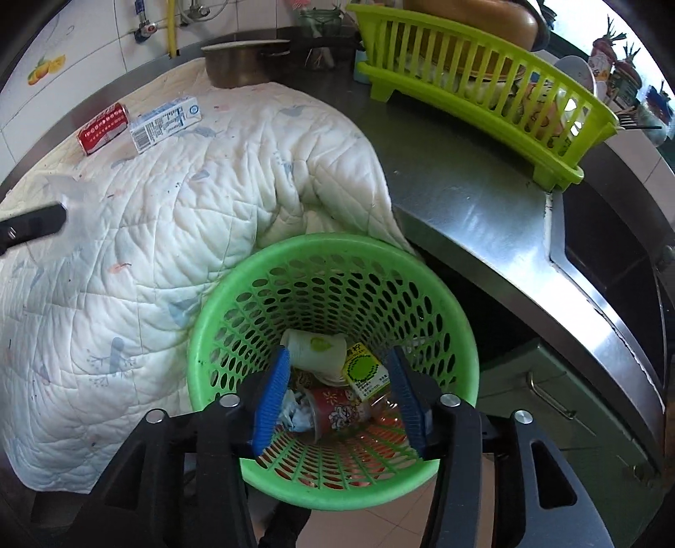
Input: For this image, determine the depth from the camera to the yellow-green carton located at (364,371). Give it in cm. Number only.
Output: 34
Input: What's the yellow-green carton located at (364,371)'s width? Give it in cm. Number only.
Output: 5
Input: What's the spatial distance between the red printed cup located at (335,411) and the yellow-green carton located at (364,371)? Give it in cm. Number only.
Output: 7
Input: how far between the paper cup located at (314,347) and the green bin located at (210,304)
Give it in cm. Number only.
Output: 17
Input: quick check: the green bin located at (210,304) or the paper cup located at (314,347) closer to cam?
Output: green bin
